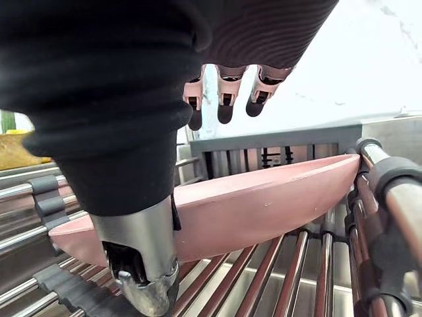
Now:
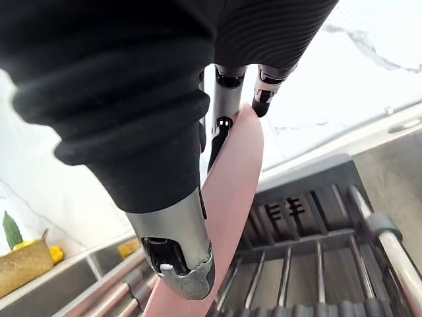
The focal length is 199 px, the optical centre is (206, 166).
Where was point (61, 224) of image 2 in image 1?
hidden
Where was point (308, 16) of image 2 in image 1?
on the gripper
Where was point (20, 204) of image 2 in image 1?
hidden
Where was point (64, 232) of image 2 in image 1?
hidden
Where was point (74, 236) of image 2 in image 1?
hidden
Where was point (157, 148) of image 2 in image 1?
on the gripper
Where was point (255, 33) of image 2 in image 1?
on the gripper
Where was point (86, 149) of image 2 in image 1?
on the gripper
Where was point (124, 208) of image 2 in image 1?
on the gripper
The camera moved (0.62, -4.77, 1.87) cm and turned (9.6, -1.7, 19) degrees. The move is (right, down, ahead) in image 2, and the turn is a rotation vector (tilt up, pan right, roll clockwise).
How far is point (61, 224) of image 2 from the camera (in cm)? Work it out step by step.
Match in image 1: hidden, so can't triangulate
Estimated depth ≈ 73.2 cm
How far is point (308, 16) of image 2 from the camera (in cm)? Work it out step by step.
Match in image 1: it moves with the camera, so can't triangulate
Estimated depth ≈ 6.0 cm
